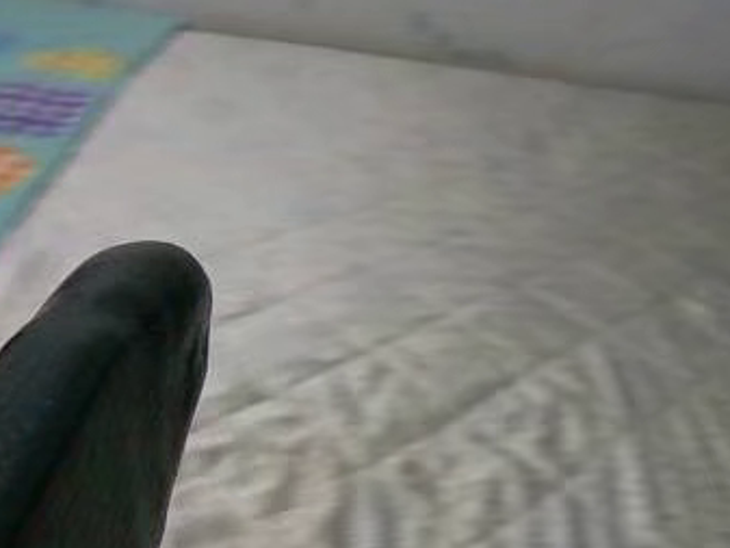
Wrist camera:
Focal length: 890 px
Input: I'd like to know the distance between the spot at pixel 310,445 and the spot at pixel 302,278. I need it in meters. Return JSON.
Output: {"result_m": 0.212}
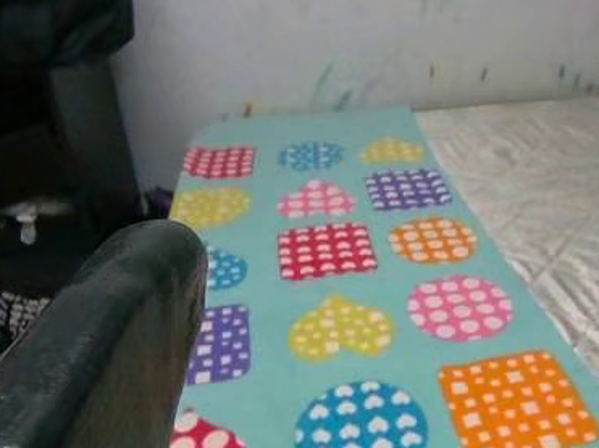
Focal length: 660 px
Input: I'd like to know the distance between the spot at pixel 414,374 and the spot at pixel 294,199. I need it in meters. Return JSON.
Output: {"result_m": 0.436}
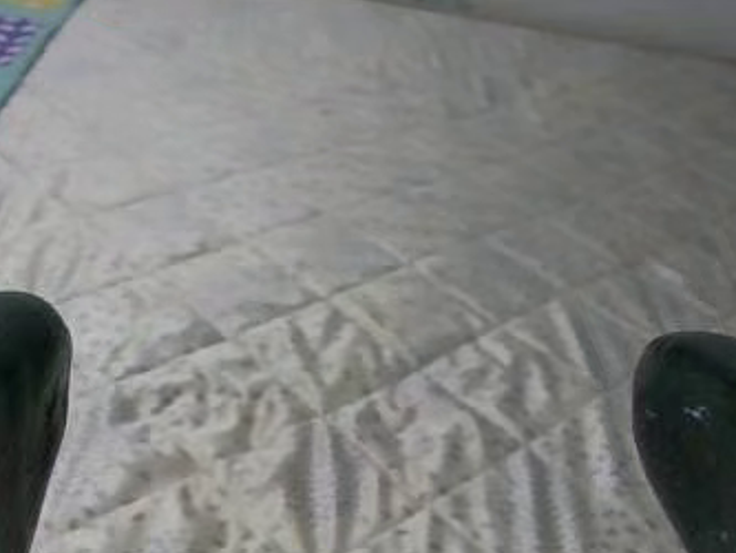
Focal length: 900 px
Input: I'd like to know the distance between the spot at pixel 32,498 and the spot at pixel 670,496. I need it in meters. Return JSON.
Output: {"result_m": 0.066}
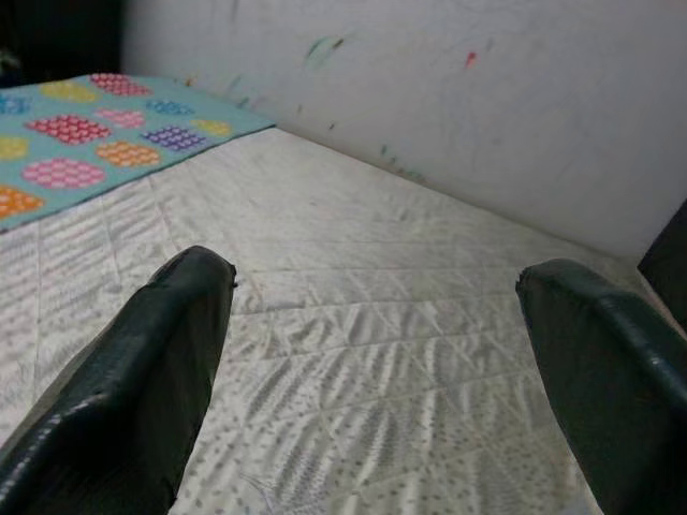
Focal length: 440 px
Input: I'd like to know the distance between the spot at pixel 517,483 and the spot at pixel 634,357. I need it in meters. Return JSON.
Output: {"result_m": 0.549}
